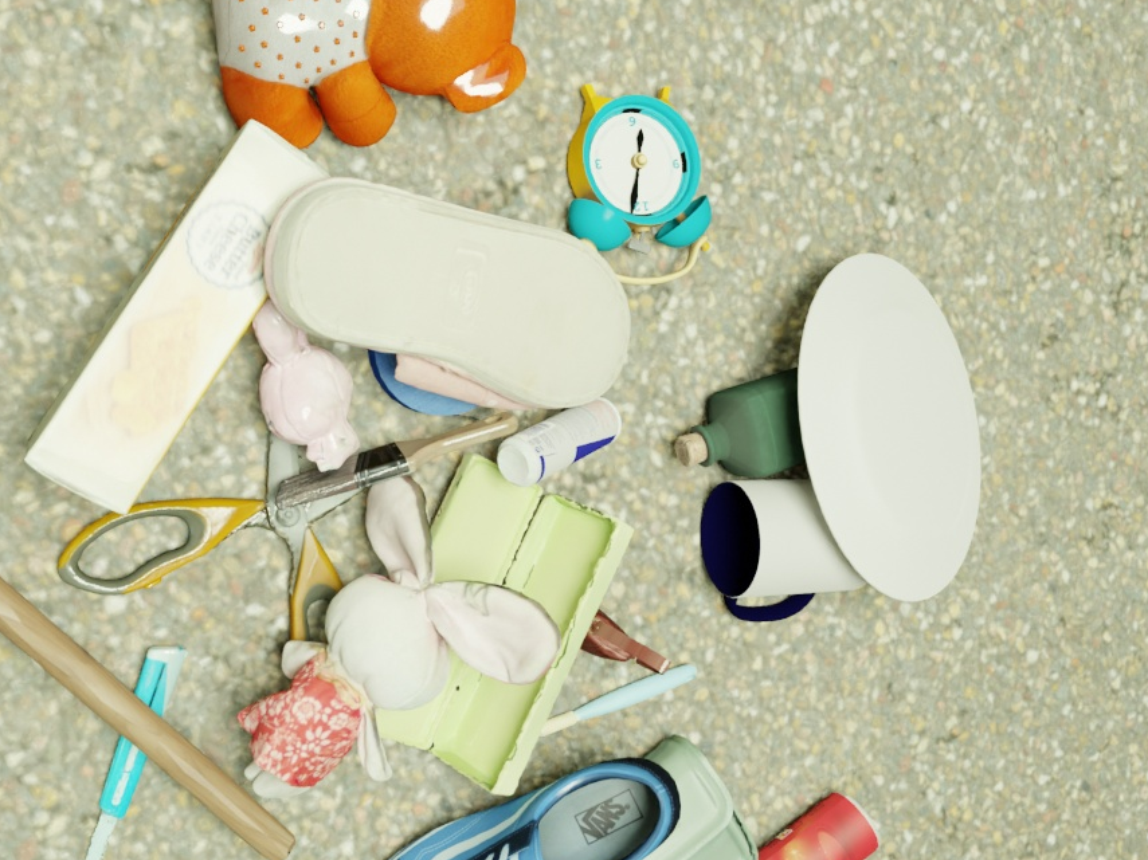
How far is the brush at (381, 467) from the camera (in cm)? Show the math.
Opposite edges: (275, 496), (517, 421)
Actual size parallel to the image plane ~ 15.0 cm
Apparent size = sqrt((517 - 275)**2 + (496 - 421)**2) = 253 px
Focal length ~ 1230 px
Depth = focal length * actual size / apparent size = 1230 * 15.0 / 253 = 72.9 cm
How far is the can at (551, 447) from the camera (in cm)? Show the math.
Opposite edges: (500, 471), (619, 412)
Actual size parallel to the image plane ~ 8.3 cm
Apparent size = sqrt((619 - 500)**2 + (471 - 412)**2) = 133 px
Depth = focal length * actual size / apparent size = 1230 * 8.3 / 133 = 76.8 cm
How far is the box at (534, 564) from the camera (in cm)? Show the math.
Opposite edges: (541, 488), (419, 749)
Actual size parallel to the image plane ~ 18.2 cm
Apparent size = sqrt((541 - 419)**2 + (749 - 488)**2) = 288 px
Depth = focal length * actual size / apparent size = 1230 * 18.2 / 288 = 77.7 cm
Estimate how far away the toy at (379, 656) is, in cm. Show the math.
Opposite edges: (477, 583), (264, 797)
Actual size parallel to the image plane ~ 17.3 cm
Apparent size = sqrt((477 - 264)**2 + (797 - 583)**2) = 302 px
Depth = focal length * actual size / apparent size = 1230 * 17.3 / 302 = 70.5 cm
